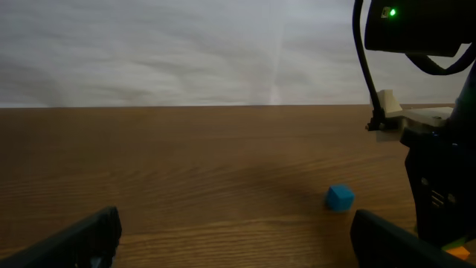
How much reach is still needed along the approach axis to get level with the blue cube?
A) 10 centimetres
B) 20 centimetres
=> B)
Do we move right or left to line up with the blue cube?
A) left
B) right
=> B)
